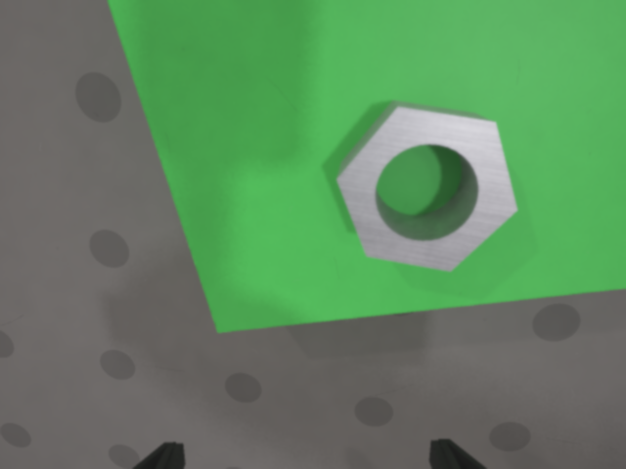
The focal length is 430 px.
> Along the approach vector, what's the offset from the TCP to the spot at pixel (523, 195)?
0.011 m
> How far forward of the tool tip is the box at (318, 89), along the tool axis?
0.016 m
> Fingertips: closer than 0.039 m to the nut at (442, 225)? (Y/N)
N
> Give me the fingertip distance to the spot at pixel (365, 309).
0.039 m
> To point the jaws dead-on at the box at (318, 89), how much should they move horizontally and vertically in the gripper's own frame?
0.003 m to the right / 0.087 m up
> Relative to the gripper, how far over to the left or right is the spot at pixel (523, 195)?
0.052 m to the right
